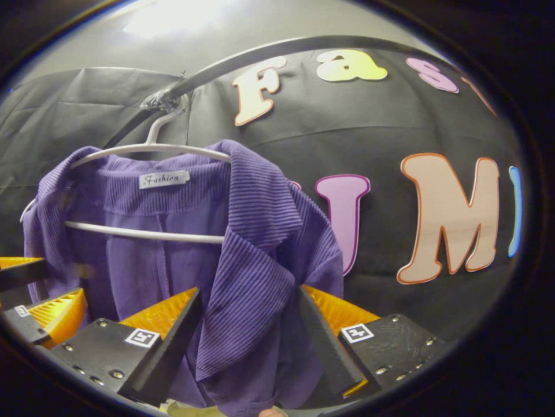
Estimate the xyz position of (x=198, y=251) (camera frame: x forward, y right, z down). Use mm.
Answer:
(155, -72, 45)

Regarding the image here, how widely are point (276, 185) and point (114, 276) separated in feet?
0.644

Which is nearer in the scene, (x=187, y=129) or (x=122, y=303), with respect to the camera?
(x=122, y=303)

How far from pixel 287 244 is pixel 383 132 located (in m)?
0.383

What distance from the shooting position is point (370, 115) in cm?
36.4

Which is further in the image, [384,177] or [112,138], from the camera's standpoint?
[384,177]

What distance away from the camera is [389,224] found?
1.123 feet

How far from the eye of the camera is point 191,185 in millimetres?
162

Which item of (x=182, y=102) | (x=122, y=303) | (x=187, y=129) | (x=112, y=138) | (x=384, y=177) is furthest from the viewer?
(x=187, y=129)

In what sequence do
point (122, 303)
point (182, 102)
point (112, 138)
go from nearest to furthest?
1. point (122, 303)
2. point (182, 102)
3. point (112, 138)

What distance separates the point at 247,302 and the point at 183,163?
0.163 metres

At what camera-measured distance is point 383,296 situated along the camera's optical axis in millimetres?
333

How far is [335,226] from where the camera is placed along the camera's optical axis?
1.342 feet

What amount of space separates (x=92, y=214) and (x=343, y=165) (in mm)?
460

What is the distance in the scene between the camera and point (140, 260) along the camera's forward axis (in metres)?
0.138

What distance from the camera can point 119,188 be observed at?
0.137m

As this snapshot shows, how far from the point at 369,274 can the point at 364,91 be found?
53.6cm

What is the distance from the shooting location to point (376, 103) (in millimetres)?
360

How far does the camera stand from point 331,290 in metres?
0.160

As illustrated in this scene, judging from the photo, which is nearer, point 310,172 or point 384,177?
point 384,177

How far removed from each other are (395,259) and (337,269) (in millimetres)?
267

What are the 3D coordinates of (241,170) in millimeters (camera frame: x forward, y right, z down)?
(141, -28, -34)

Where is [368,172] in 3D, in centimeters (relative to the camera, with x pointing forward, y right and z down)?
(36.7, 20.3, -8.8)
